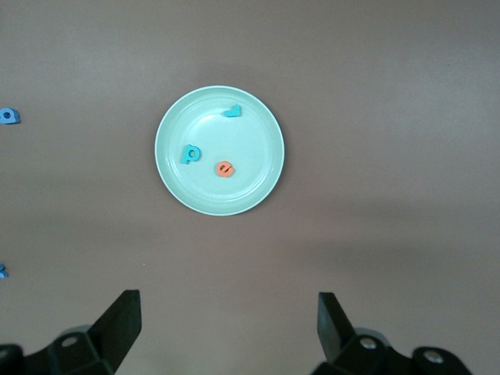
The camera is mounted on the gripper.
To line the gripper up with the blue plate at (226, 124), it needs to move 1.0 inches left.
The fingertips would draw even with the blue plate at (226, 124) after a forward move of 12.8 inches.
Aligning the fingers with the blue plate at (226, 124), as seen in the wrist camera, takes a vertical move of 4.8 inches up.
